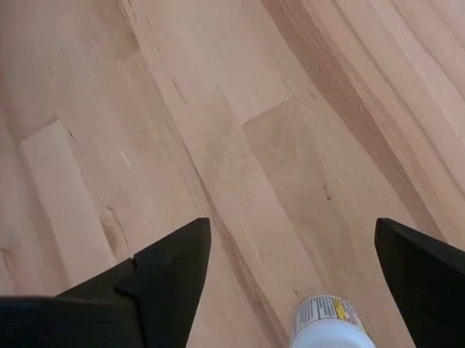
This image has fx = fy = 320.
Side of the white bottle at column 328, row 328 with respect to the end effector: left or right?
Right.
What advance is still needed to bring the fingertips level with the white bottle at column 328, row 328?
2.9 centimeters.
